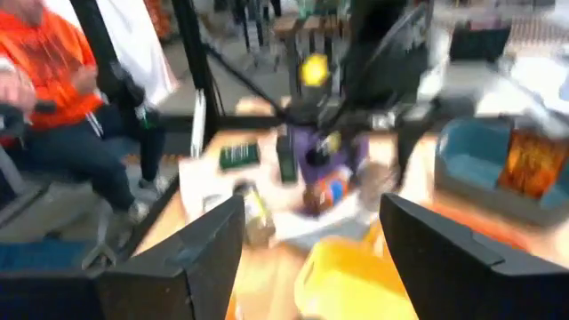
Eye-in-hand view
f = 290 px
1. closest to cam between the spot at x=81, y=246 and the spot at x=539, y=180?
spot at x=539, y=180
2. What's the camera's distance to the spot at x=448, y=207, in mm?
478
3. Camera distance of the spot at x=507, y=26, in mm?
3085
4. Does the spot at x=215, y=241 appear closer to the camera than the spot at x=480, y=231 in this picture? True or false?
true
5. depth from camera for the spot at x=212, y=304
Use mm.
73
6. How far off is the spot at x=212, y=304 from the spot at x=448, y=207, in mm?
501
